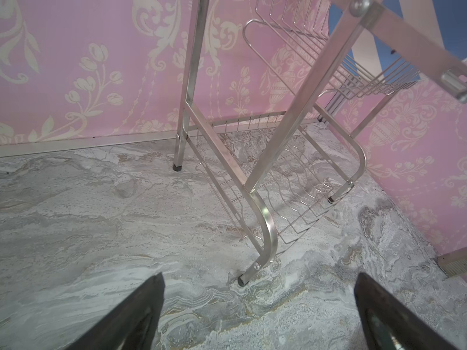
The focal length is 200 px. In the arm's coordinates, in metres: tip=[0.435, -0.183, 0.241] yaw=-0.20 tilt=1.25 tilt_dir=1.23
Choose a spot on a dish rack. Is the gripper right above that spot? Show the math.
Dish rack: at (280, 180)
Where the gripper would land: (184, 338)
Gap right in the picture: about 0.158 m
Gap up in the picture: about 0.292 m
Picture right, in the arm's axes = (cos(yaw), sin(yaw)) = (cos(-0.20), sin(-0.20)) = (0.980, -0.199)
Picture up, in the arm's axes = (-sin(yaw), cos(yaw)) = (0.199, 0.980)
Move = gap right * picture right + gap up * picture up = 0.158 * (0.980, -0.199) + 0.292 * (0.199, 0.980) = (0.213, 0.255) m
Goal = tip + move = (0.435, -0.183) + (0.213, 0.255) = (0.648, 0.072) m
Distance to move = sqrt(0.213^2 + 0.255^2) = 0.332 m
Lined up (within 0.02 m)? 0.332 >= 0.02, so no
